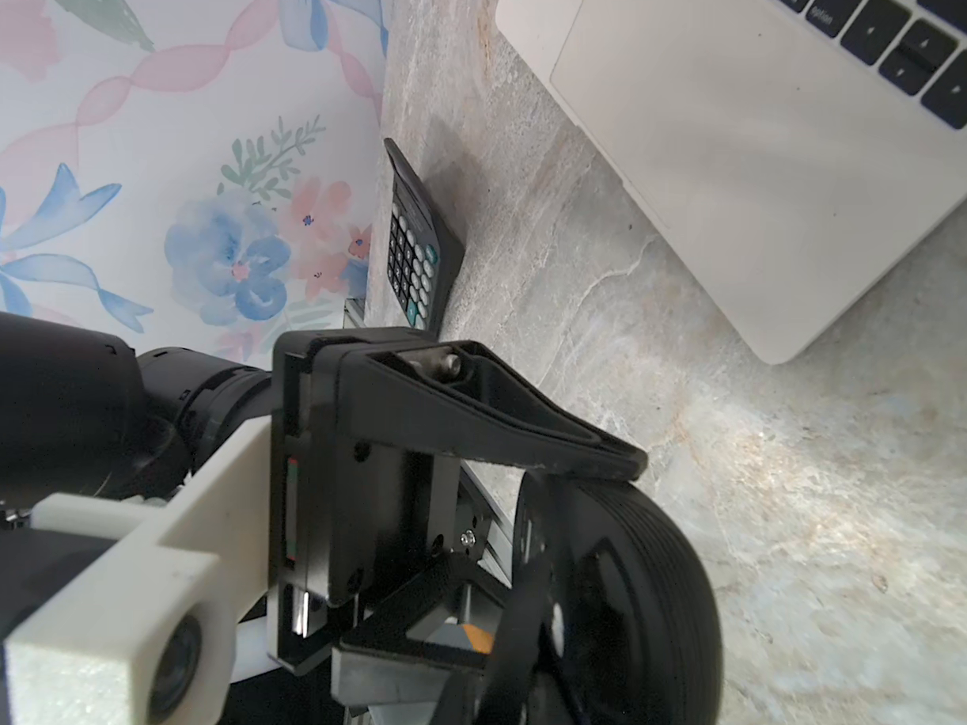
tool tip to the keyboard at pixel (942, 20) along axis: 14.6 cm
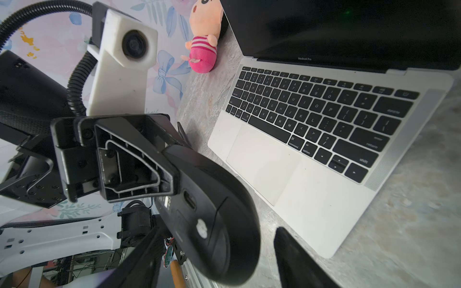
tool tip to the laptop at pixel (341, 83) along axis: 16.4 cm
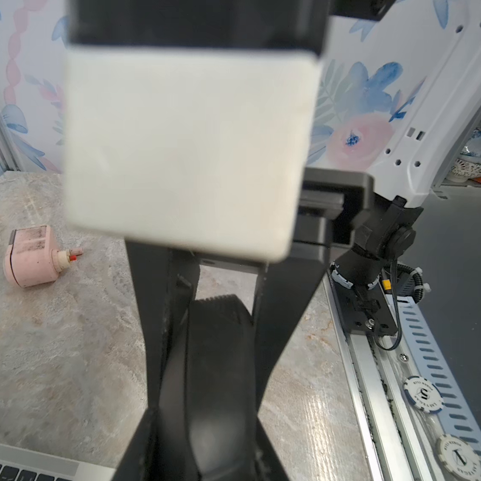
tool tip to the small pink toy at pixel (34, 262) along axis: 30.9 cm
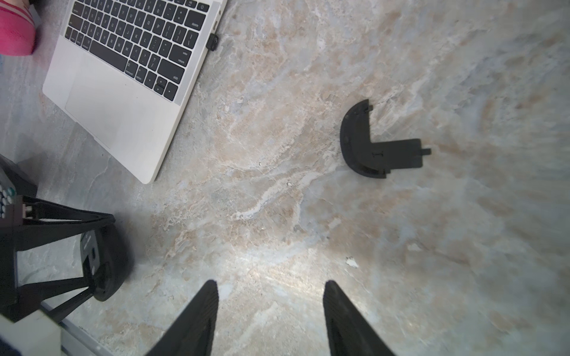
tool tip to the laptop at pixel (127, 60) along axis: 23.1 cm
